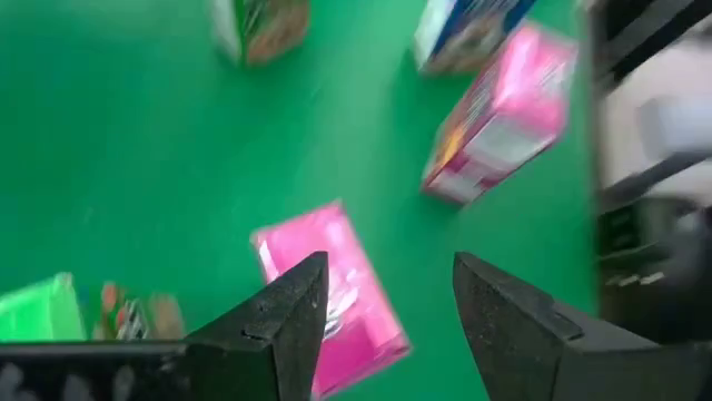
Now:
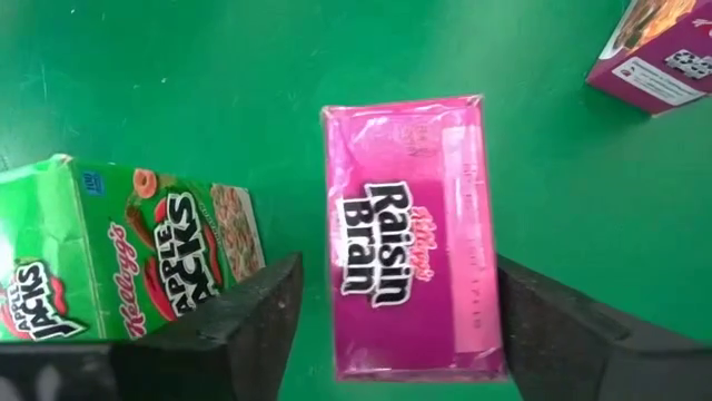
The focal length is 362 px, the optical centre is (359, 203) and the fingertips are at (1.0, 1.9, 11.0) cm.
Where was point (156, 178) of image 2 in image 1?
[117, 290]
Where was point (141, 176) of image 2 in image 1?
[108, 289]
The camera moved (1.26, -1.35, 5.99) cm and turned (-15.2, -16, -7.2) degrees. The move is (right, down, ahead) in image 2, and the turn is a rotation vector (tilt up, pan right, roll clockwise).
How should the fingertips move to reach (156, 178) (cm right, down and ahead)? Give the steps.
In image 1: (117, 290)
Lens distortion: small
Corrected for the turn = (117, 290) rotated by (15.2, 16, 7.2) degrees = (244, 167)
Shift in x = 244 − 156 = 88 px
Pixels from centre = 244 − 359 = -115 px
Depth = (focal length × move right − pixels from centre × move ahead) / shift = (362 × 1.26 − (-115) × 5.99) / 88 = (456.12 − (-688.85)) / 88 = 1144.97 / 88 = 13.0 cm
Right of the camera = (x − centre x) × depth / focal length = (156 − 359) × 13.0 / 362 = -7.3 cm
Down from the camera = (y − centre y) × depth / focal length = (178 − 203) × 13.0 / 362 = -0.9 cm
From the fingertips = (right, down, depth) − fingertips = (-7.3, -0.9, 13.0) − (1.0, 1.9, 11.0) = (-8.3, -2.8, 2.0) cm
Would closing now pinch that exact spot? no
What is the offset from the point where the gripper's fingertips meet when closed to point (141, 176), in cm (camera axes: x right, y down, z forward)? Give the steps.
In image 1: (108, 289)
Lens distortion: small
Corrected for the turn = (108, 289) rotated by (15.2, 16, 7.2) degrees = (237, 165)
Shift in x = 237 − 141 = 96 px
Pixels from centre = 237 − 359 = -122 px
Depth = (focal length × move right − pixels from centre × move ahead) / shift = (362 × 1.26 − (-122) × 5.99) / 96 = (456.12 − (-730.78)) / 96 = 1186.9 / 96 = 12.4 cm
Right of the camera = (x − centre x) × depth / focal length = (141 − 359) × 12.4 / 362 = -7.5 cm
Down from the camera = (y − centre y) × depth / focal length = (176 − 203) × 12.4 / 362 = -0.9 cm
From the fingertips = (right, down, depth) − fingertips = (-7.5, -0.9, 12.4) − (1.0, 1.9, 11.0) = (-8.5, -2.8, 1.4) cm
Would closing now pinch that exact spot? no
